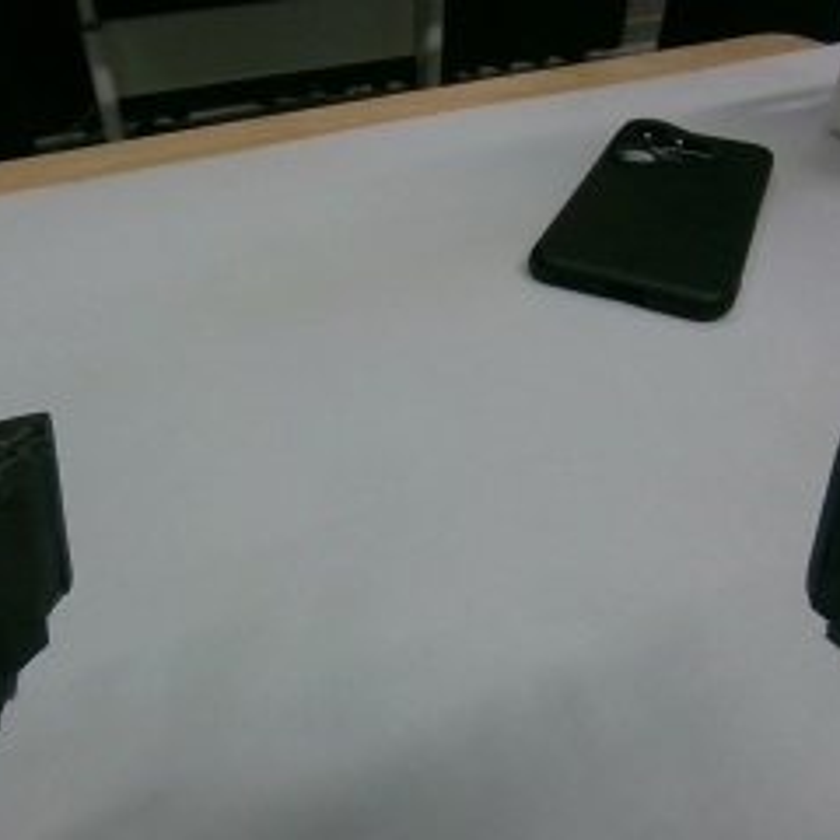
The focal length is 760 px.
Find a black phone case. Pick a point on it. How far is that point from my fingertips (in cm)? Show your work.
Where the fingertips would meet: at (432, 471), depth ≈ 11.4 cm
Black phone case: at (642, 243), depth ≈ 30.3 cm
Forward = object depth - fingertip depth = 30.3 - 11.4 = 18.9 cm
Right of the fingertips ≈ 10.0 cm
Down from the fingertips ≈ -7.9 cm
Straight-line distance = √(forward² + right² + down²) = √(18.9² + 10.0² + (-7.9)²) = 22.8 cm
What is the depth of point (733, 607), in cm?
18.5
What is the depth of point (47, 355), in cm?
26.4
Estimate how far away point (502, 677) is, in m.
0.171
